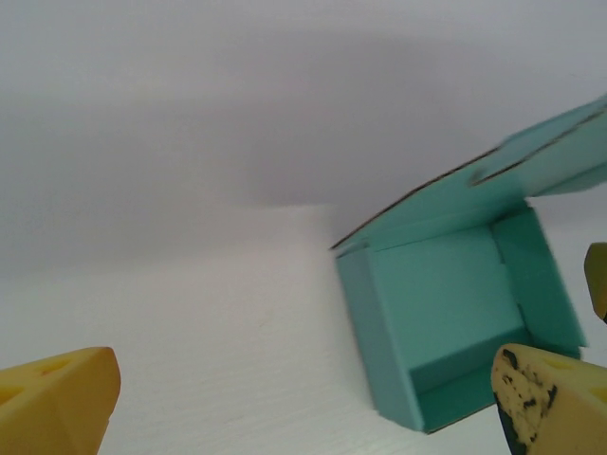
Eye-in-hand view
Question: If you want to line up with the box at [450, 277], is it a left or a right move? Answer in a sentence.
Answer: Compared with the jaws, the box at [450, 277] is off to the right.

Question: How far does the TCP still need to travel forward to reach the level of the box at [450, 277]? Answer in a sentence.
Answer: The axial distance from the jaws to the box at [450, 277] is 0.165 m.

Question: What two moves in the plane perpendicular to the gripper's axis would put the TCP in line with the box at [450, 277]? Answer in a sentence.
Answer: It's 0.107 m right and 0.083 m down in the gripper's frame.

